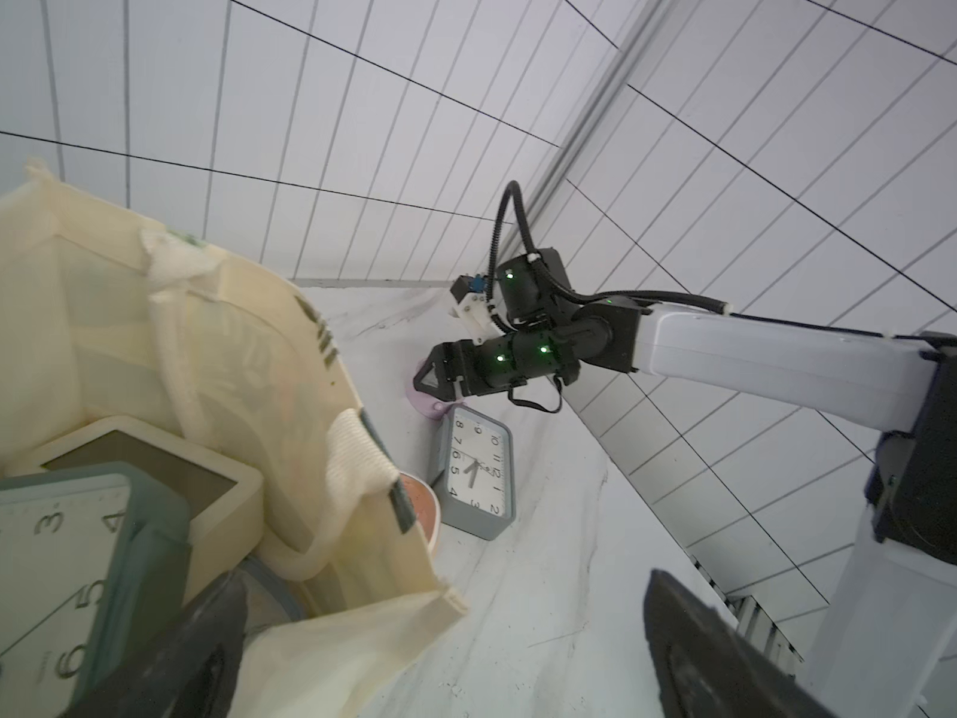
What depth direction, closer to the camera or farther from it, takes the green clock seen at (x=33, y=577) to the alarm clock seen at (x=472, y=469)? farther
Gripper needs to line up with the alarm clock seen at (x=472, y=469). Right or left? right
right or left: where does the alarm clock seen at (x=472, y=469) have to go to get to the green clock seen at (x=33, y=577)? left
